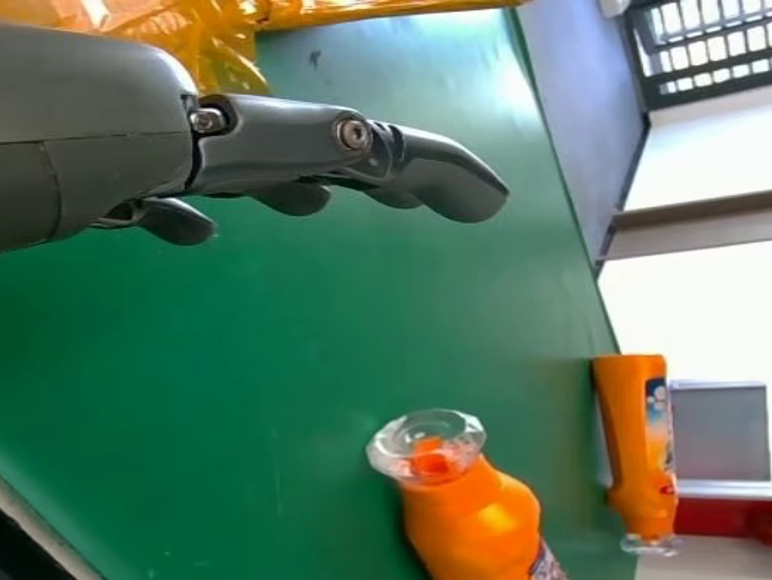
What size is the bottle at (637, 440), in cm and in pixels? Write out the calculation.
Physical size ≈ 18.0 cm
Endpoints: (628, 356), (650, 554)
Size in the image = √((650 − 628)² + (554 − 356)²) = 199 px
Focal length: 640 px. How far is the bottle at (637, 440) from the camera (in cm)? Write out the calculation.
Distance from the camera = focal length × physical size ÷ size in the image = 640 × 18.0 ÷ 199 = 57.9 cm
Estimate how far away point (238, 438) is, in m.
0.260
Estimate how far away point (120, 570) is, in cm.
21.2
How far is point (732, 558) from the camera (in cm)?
100.1
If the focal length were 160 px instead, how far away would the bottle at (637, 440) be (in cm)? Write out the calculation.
Distance from the camera = focal length × physical size ÷ size in the image = 160 × 18.0 ÷ 199 = 14.5 cm
